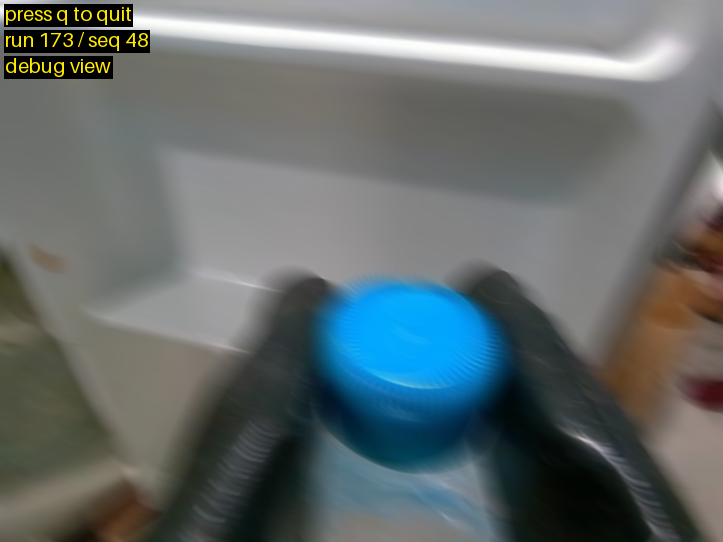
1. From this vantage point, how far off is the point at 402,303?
8.0 cm
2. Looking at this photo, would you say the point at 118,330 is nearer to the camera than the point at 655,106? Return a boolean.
false
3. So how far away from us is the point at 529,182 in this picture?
23.1 cm
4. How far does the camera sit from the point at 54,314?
31.3 cm
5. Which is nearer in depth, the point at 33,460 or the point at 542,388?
the point at 542,388
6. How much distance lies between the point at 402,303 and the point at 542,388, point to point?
2.7 cm
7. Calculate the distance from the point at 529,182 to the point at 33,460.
68.6 cm
